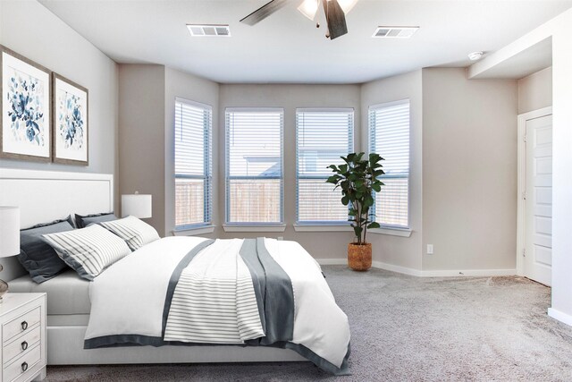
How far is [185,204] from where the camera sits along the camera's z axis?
4574 millimetres

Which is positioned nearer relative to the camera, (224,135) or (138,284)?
(138,284)

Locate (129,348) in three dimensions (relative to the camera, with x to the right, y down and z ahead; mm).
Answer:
(-996, 999, 2125)

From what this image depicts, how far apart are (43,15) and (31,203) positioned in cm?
163

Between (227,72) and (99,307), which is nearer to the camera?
(99,307)

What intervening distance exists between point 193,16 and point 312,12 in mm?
1280

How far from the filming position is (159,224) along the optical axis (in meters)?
4.27

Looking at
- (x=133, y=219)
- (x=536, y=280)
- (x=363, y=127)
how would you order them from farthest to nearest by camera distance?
(x=363, y=127) → (x=536, y=280) → (x=133, y=219)

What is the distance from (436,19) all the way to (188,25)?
232 cm

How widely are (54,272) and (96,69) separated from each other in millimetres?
2464

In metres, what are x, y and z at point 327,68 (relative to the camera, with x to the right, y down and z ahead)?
(0.54, -1.60, 4.36)

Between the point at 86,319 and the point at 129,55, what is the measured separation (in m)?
3.07

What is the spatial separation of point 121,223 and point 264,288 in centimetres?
166

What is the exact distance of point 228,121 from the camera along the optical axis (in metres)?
5.03

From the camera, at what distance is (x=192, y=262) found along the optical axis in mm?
2408

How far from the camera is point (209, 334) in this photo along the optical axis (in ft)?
6.53

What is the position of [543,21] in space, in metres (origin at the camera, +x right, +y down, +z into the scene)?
(2.40, -1.58, 3.12)

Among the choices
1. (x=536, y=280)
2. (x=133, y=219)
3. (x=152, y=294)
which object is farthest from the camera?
(x=536, y=280)

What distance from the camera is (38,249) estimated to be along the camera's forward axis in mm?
2215

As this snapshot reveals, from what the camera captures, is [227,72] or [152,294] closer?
[152,294]

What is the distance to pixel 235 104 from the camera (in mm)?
5012

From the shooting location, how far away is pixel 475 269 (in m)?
4.45

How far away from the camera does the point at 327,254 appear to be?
5.11m
